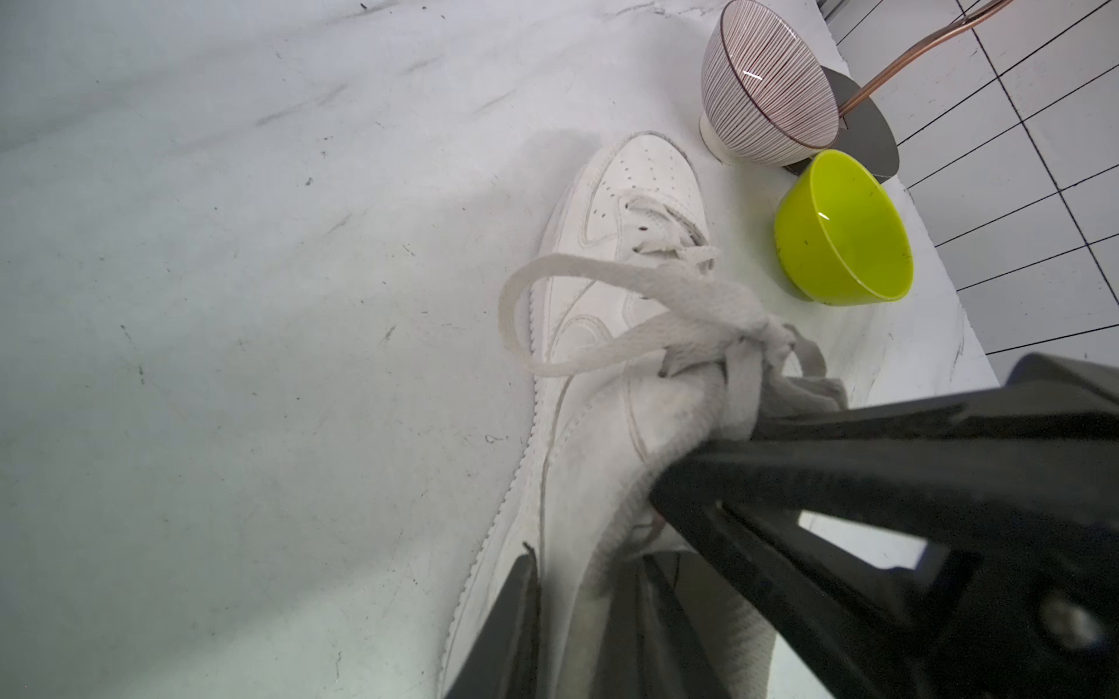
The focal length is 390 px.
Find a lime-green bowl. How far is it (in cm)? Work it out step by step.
Position in the image: (833, 253)
Endpoints: (828, 150), (852, 304)
Apparent span = √((852 − 828)² + (304 − 150)²) = 156 px
Real span ≈ 10.8 cm
Distance from the camera = focal length × real span / apparent span = 390 × 10.8 / 156 = 27.0 cm
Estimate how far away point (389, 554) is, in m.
0.147
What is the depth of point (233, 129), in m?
0.162
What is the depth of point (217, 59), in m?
0.166
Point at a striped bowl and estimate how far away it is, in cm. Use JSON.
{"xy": [752, 47], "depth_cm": 30.3}
